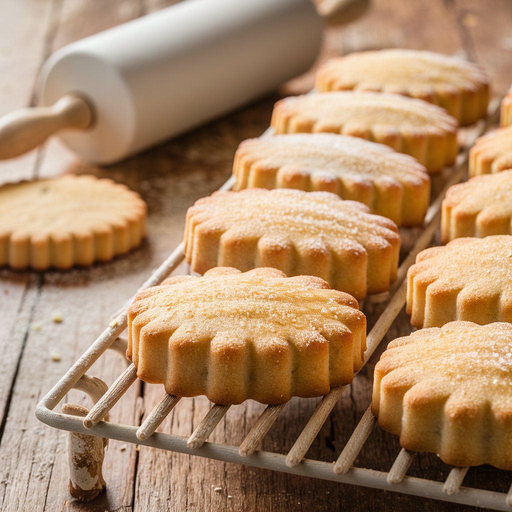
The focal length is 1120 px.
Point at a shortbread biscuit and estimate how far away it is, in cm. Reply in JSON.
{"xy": [245, 336], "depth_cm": 29.1}
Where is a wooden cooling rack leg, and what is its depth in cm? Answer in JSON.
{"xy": [84, 460], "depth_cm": 30.7}
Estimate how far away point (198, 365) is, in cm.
29.3
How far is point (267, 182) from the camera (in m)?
0.386
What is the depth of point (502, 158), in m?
0.396
